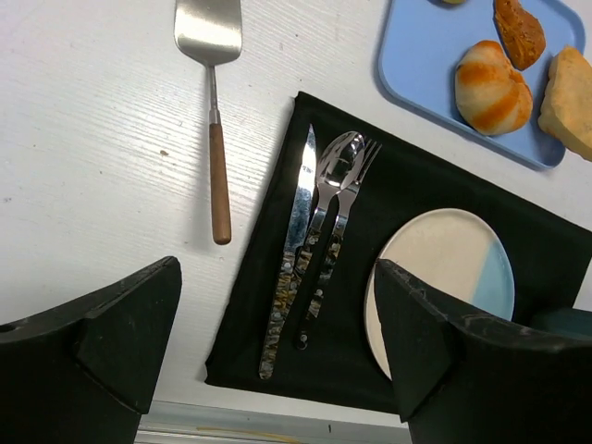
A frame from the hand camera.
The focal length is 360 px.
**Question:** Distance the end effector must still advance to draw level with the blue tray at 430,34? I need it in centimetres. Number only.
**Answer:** 34.6

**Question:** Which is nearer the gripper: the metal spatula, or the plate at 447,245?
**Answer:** metal spatula

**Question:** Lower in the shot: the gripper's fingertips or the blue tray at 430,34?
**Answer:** the gripper's fingertips

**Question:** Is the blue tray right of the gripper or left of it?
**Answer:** right

